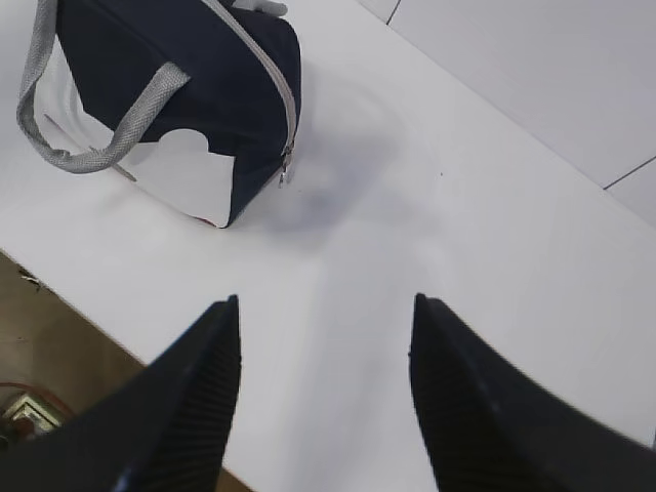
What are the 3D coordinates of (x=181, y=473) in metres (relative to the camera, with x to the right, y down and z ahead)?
(-0.022, 0.037, 0.076)

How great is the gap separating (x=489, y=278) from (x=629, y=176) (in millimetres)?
276

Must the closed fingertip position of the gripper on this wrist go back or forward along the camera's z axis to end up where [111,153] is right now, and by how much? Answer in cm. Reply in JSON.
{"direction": "forward", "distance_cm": 24.6}

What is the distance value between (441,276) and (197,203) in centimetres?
28.7

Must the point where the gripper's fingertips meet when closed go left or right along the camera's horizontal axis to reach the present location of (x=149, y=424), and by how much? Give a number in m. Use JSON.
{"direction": "left", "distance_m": 0.024}

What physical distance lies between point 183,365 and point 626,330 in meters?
0.682

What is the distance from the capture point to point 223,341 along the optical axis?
0.334 feet

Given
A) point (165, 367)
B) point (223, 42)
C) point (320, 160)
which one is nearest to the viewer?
point (165, 367)

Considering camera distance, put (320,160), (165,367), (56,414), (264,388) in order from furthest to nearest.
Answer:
(56,414) → (320,160) → (264,388) → (165,367)

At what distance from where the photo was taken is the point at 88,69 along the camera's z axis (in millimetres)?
371

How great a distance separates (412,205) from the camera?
2.039ft

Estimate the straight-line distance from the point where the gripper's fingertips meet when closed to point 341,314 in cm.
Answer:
41.0

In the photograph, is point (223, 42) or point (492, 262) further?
point (492, 262)

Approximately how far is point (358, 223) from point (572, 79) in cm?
34.3

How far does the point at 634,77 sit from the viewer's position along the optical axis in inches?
23.91

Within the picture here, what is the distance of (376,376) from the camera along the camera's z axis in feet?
1.659

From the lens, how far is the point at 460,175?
66.9 cm

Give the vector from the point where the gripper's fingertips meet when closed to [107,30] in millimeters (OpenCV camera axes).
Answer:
(-151, -160, 224)

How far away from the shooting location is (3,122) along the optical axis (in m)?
0.500

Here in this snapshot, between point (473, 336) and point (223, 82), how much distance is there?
0.300 m

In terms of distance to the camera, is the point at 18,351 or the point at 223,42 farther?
the point at 18,351

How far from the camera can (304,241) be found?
552 mm

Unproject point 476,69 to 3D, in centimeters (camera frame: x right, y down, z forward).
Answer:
(20.8, -22.6, 72.2)

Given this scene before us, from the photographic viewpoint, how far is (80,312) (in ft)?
1.485

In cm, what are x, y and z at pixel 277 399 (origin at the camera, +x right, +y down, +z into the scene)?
(-4.9, 15.9, 46.7)

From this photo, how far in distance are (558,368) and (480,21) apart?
1.465ft

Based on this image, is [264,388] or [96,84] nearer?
[96,84]
